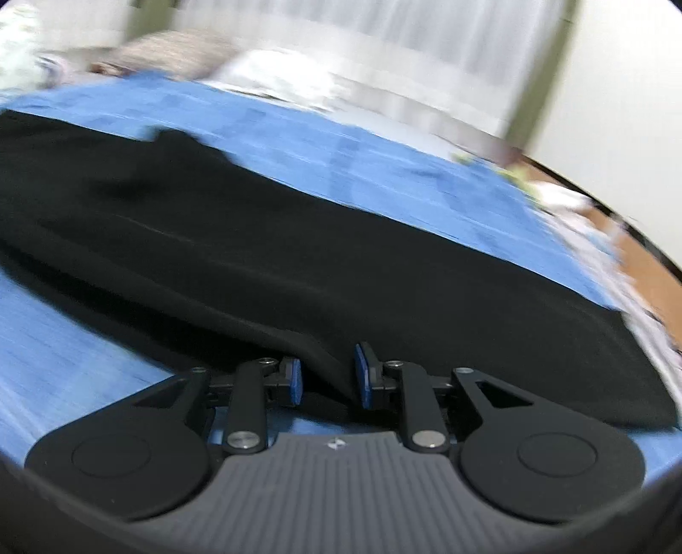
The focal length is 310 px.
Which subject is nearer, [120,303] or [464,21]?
[120,303]

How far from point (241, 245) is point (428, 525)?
0.180 m

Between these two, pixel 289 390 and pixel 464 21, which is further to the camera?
pixel 464 21

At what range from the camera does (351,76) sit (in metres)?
1.433

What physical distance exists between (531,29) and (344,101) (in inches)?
46.62

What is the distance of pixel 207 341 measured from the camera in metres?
0.124

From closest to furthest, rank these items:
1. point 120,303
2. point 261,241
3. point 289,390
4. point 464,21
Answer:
point 289,390, point 120,303, point 261,241, point 464,21

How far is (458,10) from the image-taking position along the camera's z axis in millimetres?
1144

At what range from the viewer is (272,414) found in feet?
0.383

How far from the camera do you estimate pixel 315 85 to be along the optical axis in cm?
104.3

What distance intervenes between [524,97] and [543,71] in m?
0.205

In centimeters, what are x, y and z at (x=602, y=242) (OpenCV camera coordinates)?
(76.2, -7.7, 67.7)

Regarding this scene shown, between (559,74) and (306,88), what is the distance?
51.42 inches

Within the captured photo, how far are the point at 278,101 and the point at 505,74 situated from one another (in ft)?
4.145

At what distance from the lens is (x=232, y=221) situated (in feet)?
0.689

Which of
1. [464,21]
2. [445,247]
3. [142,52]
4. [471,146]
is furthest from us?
[471,146]

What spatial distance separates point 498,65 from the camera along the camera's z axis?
4.230ft

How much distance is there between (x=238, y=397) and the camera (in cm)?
7.3

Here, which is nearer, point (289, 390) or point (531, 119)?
point (289, 390)

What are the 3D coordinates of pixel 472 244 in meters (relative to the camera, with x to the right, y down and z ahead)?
(0.163, -0.031, 0.362)

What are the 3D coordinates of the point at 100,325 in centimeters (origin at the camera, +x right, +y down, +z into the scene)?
(-10.8, 2.6, 11.4)

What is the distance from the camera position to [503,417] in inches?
2.32

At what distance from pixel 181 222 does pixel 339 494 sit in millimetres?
190
